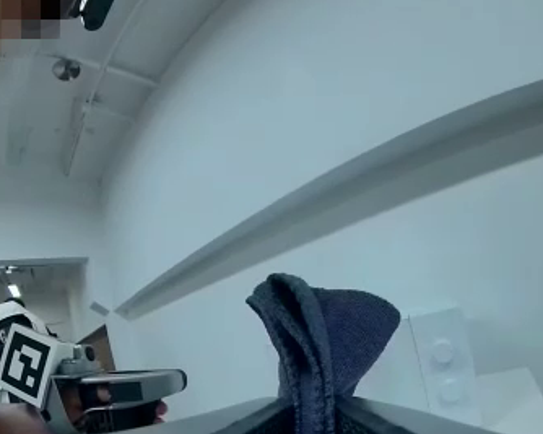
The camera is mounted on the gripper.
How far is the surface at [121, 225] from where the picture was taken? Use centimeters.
Looks like 229.3 cm.
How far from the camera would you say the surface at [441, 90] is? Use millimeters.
Maybe 607 mm.
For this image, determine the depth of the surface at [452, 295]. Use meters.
Around 0.621 m.
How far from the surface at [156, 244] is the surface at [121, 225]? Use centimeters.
They're about 91.4 cm apart.
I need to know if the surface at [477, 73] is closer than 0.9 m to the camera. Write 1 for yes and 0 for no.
1
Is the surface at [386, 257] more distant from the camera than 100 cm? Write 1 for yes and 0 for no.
0
